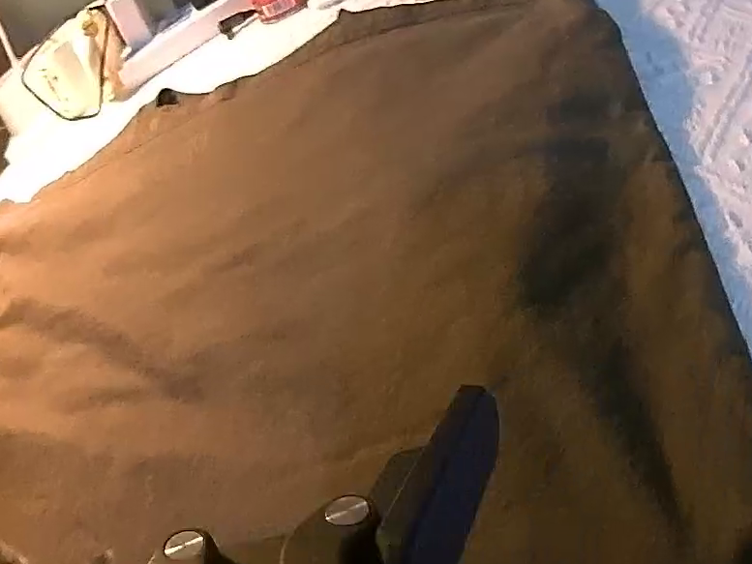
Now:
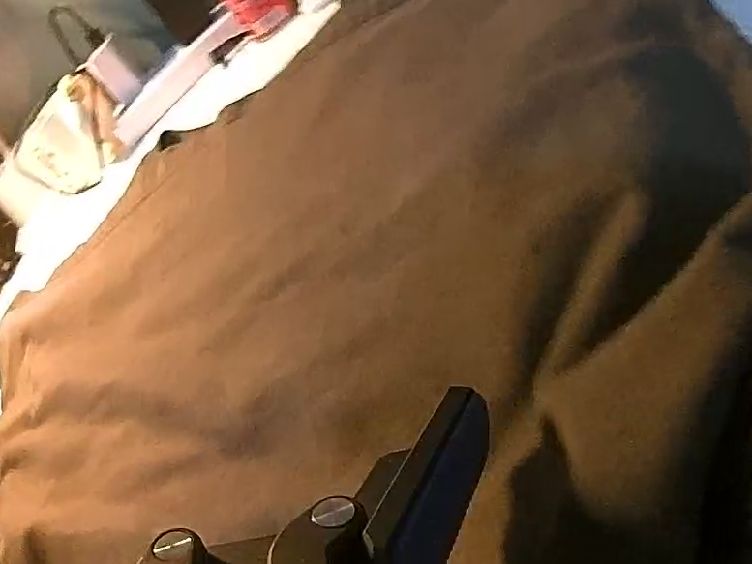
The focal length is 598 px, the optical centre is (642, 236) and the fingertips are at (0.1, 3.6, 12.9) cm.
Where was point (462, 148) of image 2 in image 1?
[403, 187]
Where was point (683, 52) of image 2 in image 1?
[600, 142]
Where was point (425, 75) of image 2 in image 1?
[390, 108]
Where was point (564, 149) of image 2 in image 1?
[481, 212]
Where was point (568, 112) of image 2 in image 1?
[491, 179]
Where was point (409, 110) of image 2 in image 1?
[370, 137]
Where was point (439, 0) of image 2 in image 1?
[420, 37]
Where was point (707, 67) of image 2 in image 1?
[618, 159]
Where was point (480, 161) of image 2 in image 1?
[416, 195]
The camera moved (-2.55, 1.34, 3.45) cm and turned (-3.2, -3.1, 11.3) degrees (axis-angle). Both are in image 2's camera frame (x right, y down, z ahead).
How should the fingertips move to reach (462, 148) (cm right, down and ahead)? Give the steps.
Same point in image 1: (403, 187)
Lens distortion: small
Without the rotation = (403, 187) rotated by (3.2, 3.1, -11.3) degrees = (431, 199)
Disparity in y = 199 - 148 = 51 px
Pixels from centre = 199 - 236 = -37 px
Depth = (focal length × move down - pixels from centre × move ahead) / disparity = (598 × 1.34 - (-37) × 3.45) / 51 = (801.32 - (-127.65)) / 51 = 928.97 / 51 = 18.2 cm
Right of the camera ≈ -5.7 cm
Down from the camera ≈ -2.8 cm
From the fingertips = (right, down, depth) - fingertips = (-5.7, -2.8, 18.2) - (0.1, 3.6, 12.9) = (-5.8, -6.4, 5.3) cm
Between the fingers? no
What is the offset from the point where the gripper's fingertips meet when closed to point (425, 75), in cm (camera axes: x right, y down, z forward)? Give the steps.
Same point in image 1: (390, 108)
Lens distortion: too large to triangulate
Depth ≈ 22.2 cm
Right of the camera ≈ -8.7 cm
Down from the camera ≈ -6.4 cm
From the fingertips = (right, down, depth) - fingertips = (-8.7, -6.4, 22.2) - (0.1, 3.6, 12.9) = (-8.8, -10.0, 9.3) cm
Between the fingers? no
